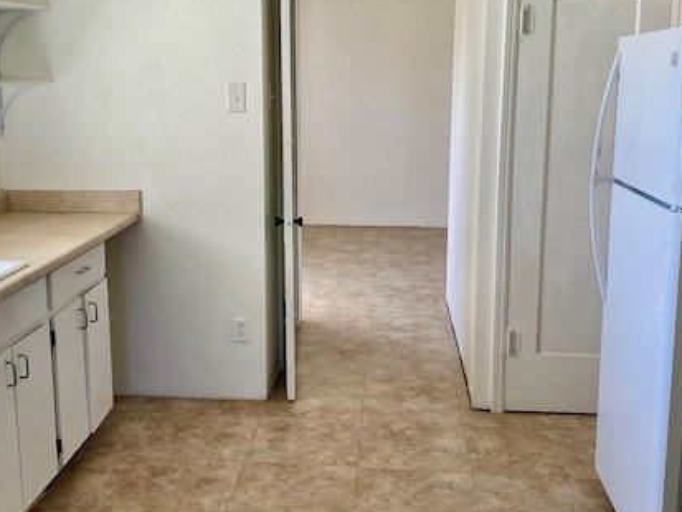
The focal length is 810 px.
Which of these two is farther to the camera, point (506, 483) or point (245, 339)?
point (245, 339)

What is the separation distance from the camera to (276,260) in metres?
3.96

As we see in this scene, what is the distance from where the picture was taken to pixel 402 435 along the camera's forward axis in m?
3.47

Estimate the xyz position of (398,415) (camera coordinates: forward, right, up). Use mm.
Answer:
(3670, 256, -709)

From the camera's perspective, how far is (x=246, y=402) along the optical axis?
12.4 ft

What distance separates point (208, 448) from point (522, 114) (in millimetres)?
1897

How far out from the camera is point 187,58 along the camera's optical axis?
3481 millimetres

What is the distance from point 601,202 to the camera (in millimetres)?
3460

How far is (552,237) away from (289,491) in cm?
155

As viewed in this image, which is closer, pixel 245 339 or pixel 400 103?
pixel 245 339

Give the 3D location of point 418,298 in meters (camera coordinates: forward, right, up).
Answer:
(5.54, 0.52, -0.28)

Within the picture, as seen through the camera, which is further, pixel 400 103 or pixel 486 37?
pixel 400 103

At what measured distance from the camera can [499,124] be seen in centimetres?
346

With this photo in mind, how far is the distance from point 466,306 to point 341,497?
149cm

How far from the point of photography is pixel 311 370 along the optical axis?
4192mm

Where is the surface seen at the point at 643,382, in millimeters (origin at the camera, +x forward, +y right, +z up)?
(2456, 891, -372)

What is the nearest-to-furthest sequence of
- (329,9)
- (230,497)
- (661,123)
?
(661,123)
(230,497)
(329,9)

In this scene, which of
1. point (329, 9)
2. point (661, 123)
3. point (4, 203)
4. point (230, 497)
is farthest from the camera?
point (329, 9)

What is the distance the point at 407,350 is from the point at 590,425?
46.5 inches

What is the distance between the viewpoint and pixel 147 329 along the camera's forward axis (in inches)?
148

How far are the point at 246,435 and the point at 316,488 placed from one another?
0.53 meters

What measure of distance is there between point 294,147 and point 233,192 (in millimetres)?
347

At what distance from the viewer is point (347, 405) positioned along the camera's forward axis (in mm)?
3770
